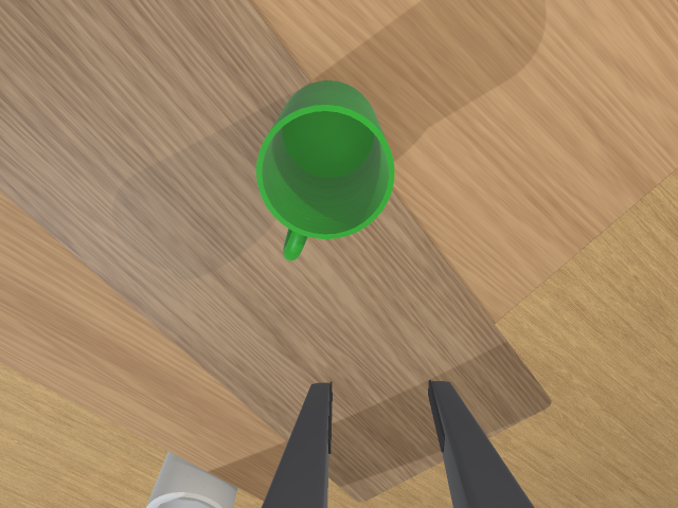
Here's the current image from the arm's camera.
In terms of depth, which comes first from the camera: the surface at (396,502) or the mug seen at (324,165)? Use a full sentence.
In this photo, of the surface at (396,502) and the mug seen at (324,165), the one closer to the camera is the mug seen at (324,165).

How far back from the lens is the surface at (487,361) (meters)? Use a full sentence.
The surface at (487,361) appears at a camera distance of 0.432 m.

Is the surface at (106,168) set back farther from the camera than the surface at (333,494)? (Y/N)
N.

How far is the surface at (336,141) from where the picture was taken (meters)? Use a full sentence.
The surface at (336,141) sits 0.339 m from the camera.

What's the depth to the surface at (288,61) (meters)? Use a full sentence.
The distance between the lens and the surface at (288,61) is 0.319 m.

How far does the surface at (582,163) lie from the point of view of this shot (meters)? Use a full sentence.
Along the camera's viewing axis, the surface at (582,163) is 0.353 m out.

